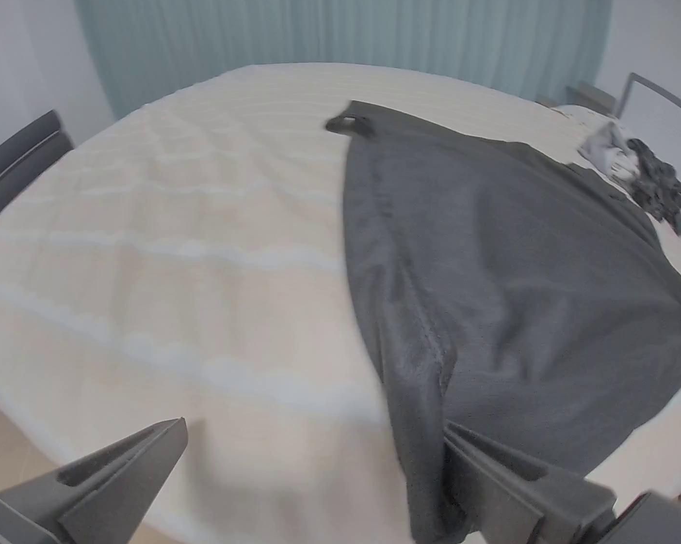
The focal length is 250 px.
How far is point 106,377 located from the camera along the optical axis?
0.285 ft

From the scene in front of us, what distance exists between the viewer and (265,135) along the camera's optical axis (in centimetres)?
28.3

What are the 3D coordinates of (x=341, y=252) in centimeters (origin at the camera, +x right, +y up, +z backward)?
(0.1, 1.2, -15.6)

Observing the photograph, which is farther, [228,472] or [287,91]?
[287,91]

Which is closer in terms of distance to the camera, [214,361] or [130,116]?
[214,361]

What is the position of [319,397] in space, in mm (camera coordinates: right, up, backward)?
(-8, -53, -99)

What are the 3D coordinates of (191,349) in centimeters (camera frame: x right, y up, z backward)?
(-7.2, -3.7, -10.5)

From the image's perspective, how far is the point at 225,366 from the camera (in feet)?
0.335

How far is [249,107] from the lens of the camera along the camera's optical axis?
1.267ft

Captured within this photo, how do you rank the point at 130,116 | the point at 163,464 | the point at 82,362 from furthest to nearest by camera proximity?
1. the point at 130,116
2. the point at 82,362
3. the point at 163,464

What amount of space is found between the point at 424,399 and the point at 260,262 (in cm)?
11.3

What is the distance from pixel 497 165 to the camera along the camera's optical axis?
261mm

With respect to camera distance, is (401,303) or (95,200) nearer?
(401,303)

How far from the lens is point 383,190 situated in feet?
0.680

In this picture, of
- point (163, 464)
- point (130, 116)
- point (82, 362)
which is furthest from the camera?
point (130, 116)

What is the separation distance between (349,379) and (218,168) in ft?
0.749

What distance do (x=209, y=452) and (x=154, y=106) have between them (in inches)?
30.96

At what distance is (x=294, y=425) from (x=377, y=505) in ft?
0.155

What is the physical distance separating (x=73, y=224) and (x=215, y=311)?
8.42 inches

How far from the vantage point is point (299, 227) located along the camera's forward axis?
16.9 centimetres

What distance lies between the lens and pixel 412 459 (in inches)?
3.07

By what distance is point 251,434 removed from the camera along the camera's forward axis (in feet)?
0.280

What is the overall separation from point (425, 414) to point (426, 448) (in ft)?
0.042
